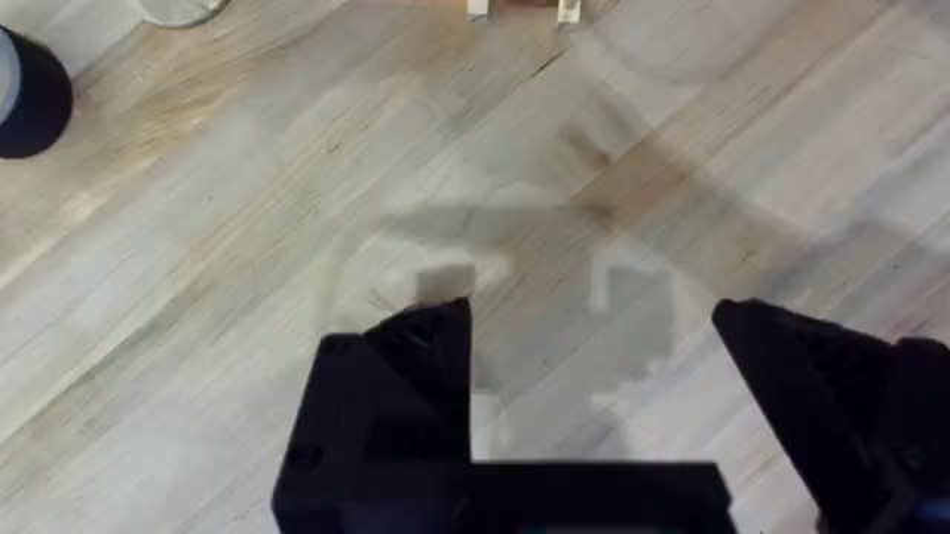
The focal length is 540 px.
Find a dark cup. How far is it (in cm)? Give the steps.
Location: (34, 79)
Opposite edges: (36, 43), (36, 153)
Apparent span = 153 - 43 = 110 px
Physical span ~ 7.9 cm
Depth = focal length * physical span / apparent span = 540 * 7.9 / 110 = 38.8 cm
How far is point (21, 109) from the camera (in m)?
0.38
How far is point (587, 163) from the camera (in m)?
0.41
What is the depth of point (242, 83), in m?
0.42
